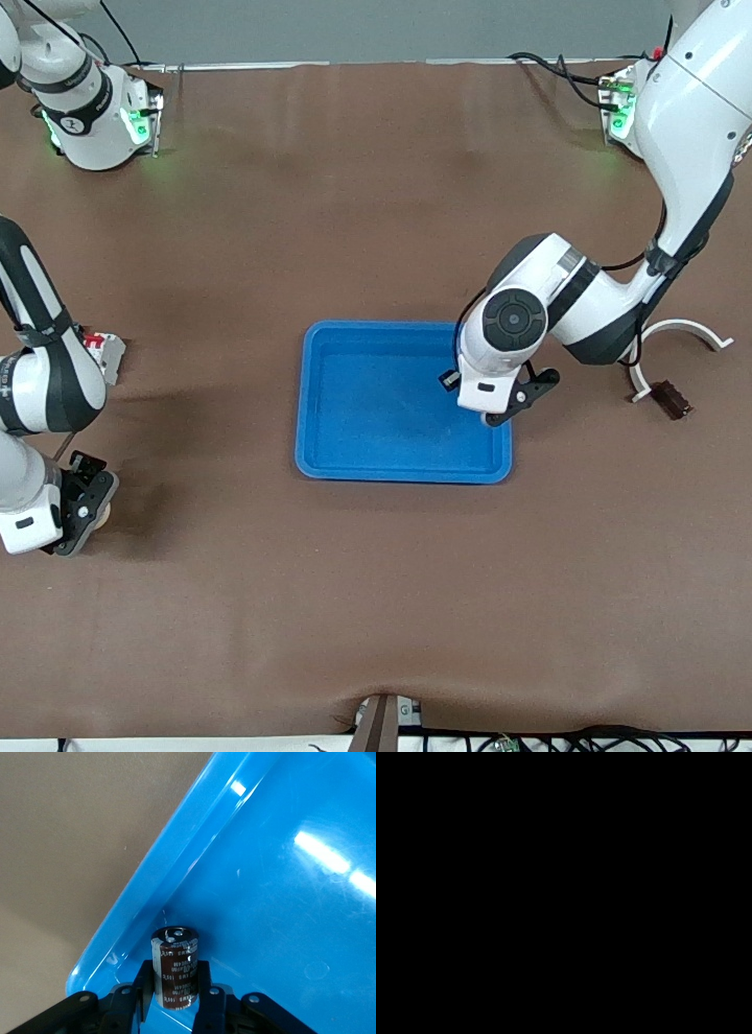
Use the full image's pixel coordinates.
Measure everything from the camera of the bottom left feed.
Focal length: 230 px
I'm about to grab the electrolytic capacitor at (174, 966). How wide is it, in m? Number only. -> 0.027
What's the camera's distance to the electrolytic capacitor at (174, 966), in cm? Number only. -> 13.4
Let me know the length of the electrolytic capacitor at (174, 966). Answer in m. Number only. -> 0.052
